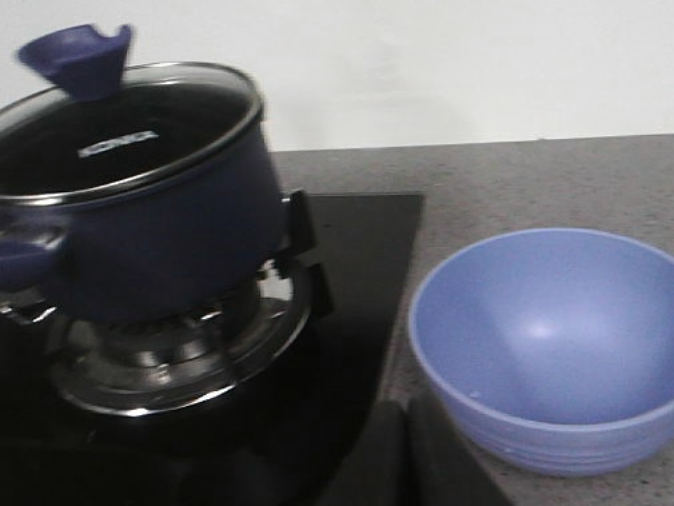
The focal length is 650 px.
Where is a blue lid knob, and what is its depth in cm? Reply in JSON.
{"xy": [74, 58], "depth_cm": 34.1}
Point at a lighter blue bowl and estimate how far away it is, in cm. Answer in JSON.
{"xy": [565, 342], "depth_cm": 39.3}
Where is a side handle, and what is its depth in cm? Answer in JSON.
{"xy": [7, 263], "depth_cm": 29.8}
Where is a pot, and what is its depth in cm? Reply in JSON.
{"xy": [167, 230], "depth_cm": 33.9}
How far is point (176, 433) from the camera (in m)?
0.379
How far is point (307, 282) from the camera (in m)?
0.469
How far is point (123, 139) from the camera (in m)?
0.340
